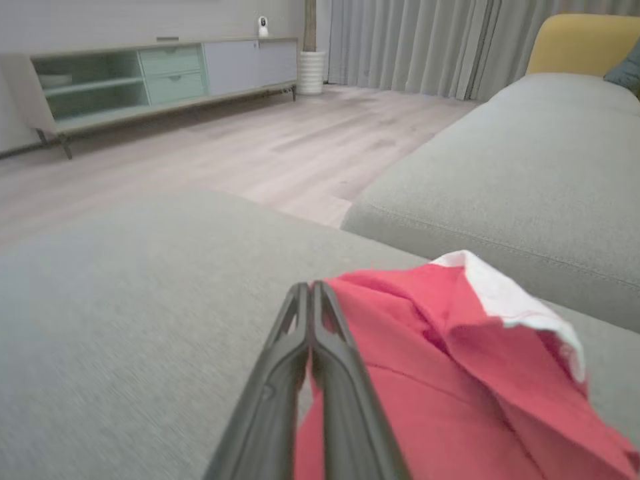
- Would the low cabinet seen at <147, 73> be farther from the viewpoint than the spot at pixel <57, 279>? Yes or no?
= Yes.
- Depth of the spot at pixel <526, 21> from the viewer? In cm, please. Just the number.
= 282.3
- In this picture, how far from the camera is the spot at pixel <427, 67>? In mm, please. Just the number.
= 3340
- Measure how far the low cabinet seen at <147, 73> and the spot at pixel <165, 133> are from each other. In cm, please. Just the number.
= 34.5
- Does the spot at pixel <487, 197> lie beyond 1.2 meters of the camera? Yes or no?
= No.
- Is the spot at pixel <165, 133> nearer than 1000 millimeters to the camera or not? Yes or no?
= No.
